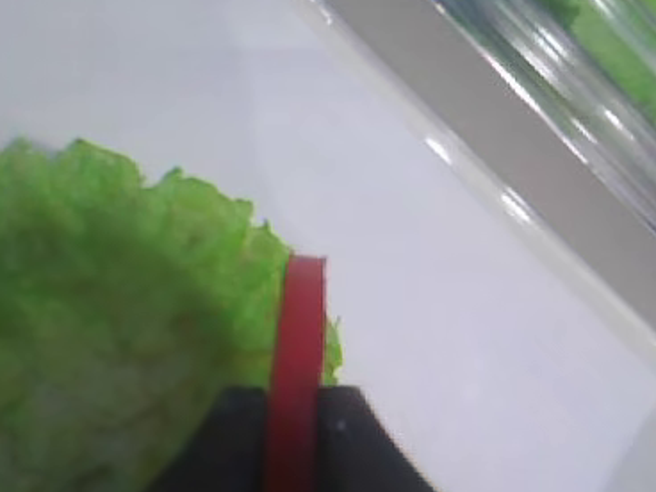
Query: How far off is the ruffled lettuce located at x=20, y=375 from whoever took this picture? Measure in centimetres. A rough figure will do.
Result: 18 centimetres, roughly.
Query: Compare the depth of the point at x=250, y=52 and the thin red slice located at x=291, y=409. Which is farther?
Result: I think the point at x=250, y=52.
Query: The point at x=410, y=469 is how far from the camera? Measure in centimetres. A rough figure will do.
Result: I'd say 9 centimetres.
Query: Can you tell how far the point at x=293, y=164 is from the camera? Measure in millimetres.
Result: It's roughly 230 millimetres from the lens.
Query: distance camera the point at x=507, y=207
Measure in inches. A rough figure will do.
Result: Maybe 10 inches.
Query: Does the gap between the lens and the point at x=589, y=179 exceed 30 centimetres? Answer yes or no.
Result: No.
